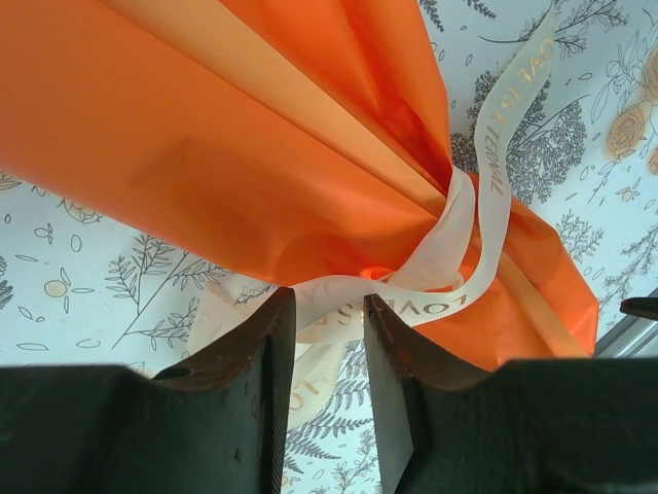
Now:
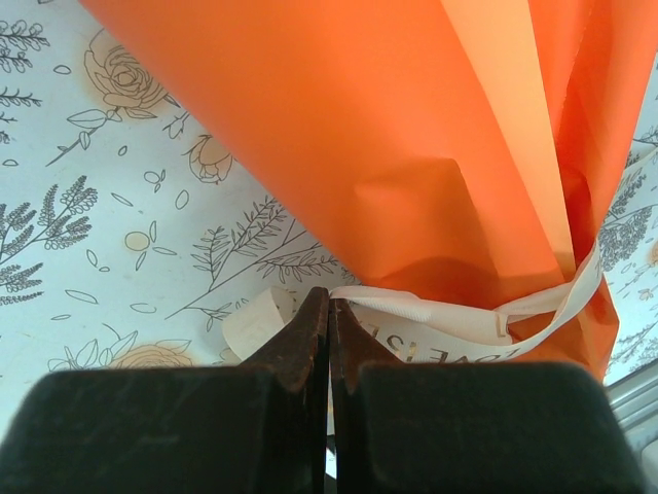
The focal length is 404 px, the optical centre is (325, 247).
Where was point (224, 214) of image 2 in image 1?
[118, 244]
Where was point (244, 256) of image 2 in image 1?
[154, 276]
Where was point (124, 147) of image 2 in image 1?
[8, 215]
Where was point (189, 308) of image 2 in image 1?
[128, 333]
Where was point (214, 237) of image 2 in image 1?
[119, 266]
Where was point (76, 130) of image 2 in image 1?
out of view
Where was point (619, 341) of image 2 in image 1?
[623, 252]
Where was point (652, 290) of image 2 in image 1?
[634, 187]
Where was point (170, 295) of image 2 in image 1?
[106, 327]
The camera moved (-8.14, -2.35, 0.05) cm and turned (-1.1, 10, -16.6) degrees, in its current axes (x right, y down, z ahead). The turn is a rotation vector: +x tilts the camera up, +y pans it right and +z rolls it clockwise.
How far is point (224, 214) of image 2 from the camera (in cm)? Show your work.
Same point in image 1: (118, 244)
Lens distortion: small
Corrected for the turn = (118, 244) rotated by (1.1, -10, 16.6) degrees = (32, 159)
Disparity in x = 32 - 224 = -192 px
Pixels from centre = 32 - 325 = -293 px
Depth = (focal length * move right - pixels from centre * move ahead) / disparity = (404 * (-8.14) - (-293) * 0.05) / (-192) = (-3288.56 - (-14.65)) / (-192) = -3273.91 / (-192) = 17.1 cm
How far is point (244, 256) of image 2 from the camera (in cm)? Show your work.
Same point in image 1: (154, 276)
Lens distortion: small
Corrected for the turn = (154, 276) rotated by (1.1, -10, 16.6) degrees = (64, 205)
Disparity in x = 64 - 244 = -180 px
Pixels from centre = 64 - 325 = -261 px
Depth = (focal length * move right - pixels from centre * move ahead) / disparity = (404 * (-8.14) - (-261) * 0.05) / (-180) = (-3288.56 - (-13.05)) / (-180) = -3275.51 / (-180) = 18.2 cm
